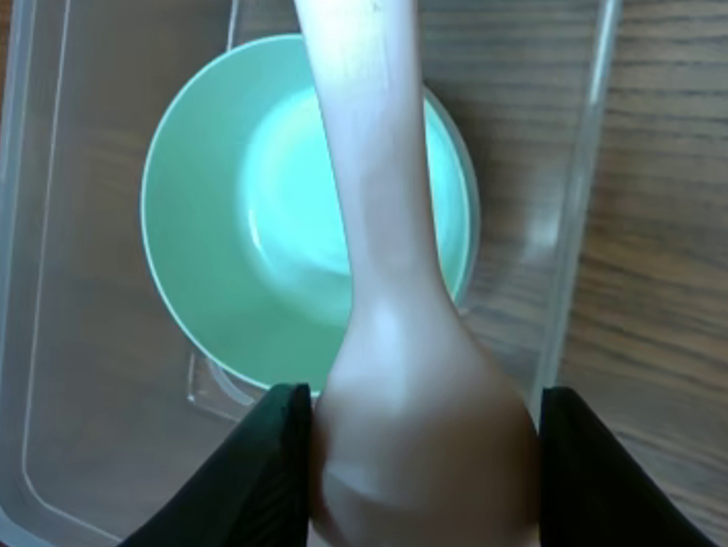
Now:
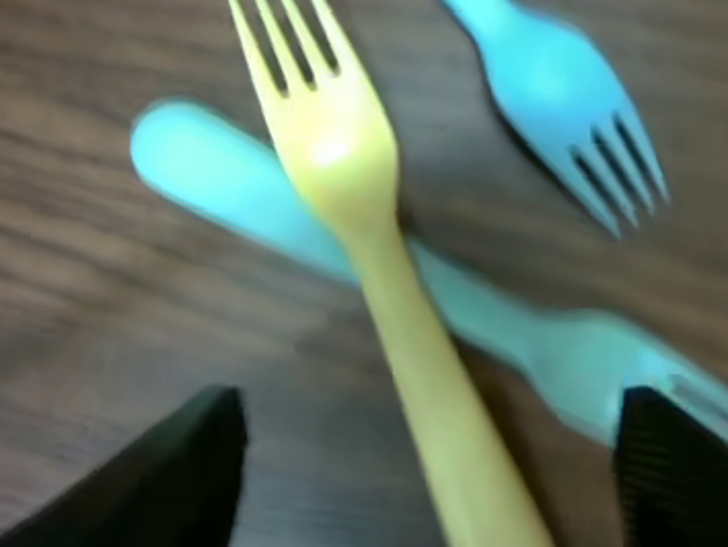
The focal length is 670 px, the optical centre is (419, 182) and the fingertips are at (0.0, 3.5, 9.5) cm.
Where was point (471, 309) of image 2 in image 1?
out of view
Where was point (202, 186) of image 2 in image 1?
out of view
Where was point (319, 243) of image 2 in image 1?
out of view
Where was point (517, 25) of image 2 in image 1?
out of view
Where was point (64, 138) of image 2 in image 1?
[685, 279]
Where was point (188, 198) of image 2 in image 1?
out of view
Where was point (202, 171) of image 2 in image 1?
out of view
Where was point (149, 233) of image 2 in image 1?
out of view
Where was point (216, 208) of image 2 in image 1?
out of view
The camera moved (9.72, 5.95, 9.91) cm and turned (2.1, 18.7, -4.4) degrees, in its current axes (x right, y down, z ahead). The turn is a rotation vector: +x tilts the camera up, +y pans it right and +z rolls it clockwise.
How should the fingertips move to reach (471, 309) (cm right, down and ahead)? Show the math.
In image 1: out of view, so can't triangulate
Depth by eye ≈ 15.0 cm
Right of the camera = (x - centre x) · depth / focal length = (471 - 419) · 15.0 / 670 = 1.2 cm
Down from the camera = (y - centre y) · depth / focal length = (309 - 182) · 15.0 / 670 = 2.8 cm
From the fingertips = (right, down, depth) - fingertips = (1.2, 2.8, 15.0) - (0.0, 3.5, 9.5) = (1.2, -0.7, 5.5) cm
Between the fingers? no
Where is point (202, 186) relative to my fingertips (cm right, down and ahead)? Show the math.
In image 1: out of view, so can't triangulate
Depth by eye ≈ 15.3 cm
Right of the camera = (x - centre x) · depth / focal length = (202 - 419) · 15.3 / 670 = -5.0 cm
Down from the camera = (y - centre y) · depth / focal length = (186 - 182) · 15.3 / 670 = 0.1 cm
From the fingertips = (right, down, depth) - fingertips = (-5.0, 0.1, 15.3) - (0.0, 3.5, 9.5) = (-5.0, -3.4, 5.8) cm
Between the fingers? no
